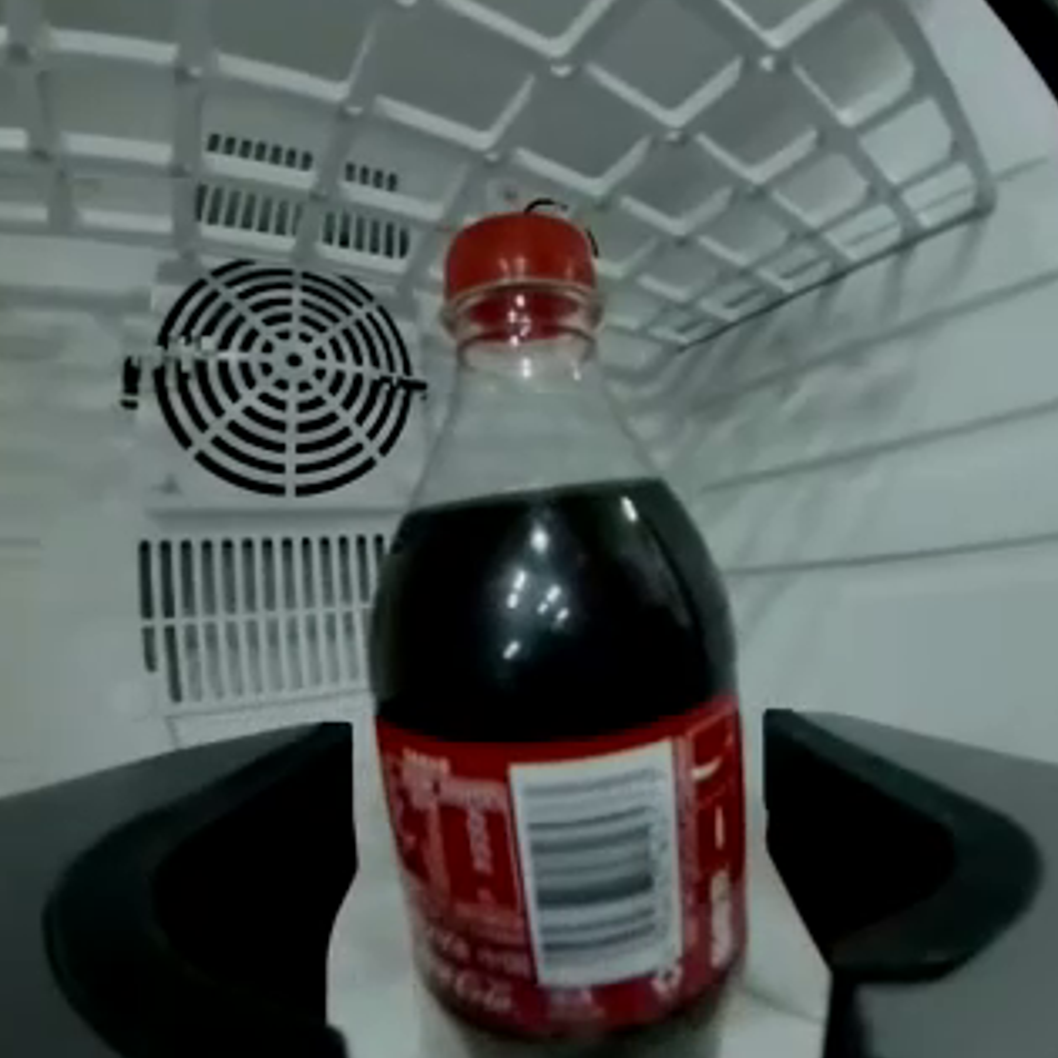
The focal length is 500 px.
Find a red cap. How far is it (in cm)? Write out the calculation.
Position in the image: (518, 270)
Opposite edges: (444, 261), (588, 247)
Size in the image = √((588 − 444)² + (261 − 247)²) = 145 px
Physical size ≈ 2.5 cm
Distance from the camera = focal length × physical size ÷ size in the image = 500 × 2.5 ÷ 145 = 8.6 cm
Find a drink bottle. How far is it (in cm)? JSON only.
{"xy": [562, 653], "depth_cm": 5.6}
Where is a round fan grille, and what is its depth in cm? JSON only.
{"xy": [283, 377], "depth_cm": 13.8}
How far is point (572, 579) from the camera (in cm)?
6.1
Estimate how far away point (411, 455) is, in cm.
16.6
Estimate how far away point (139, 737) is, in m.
0.105
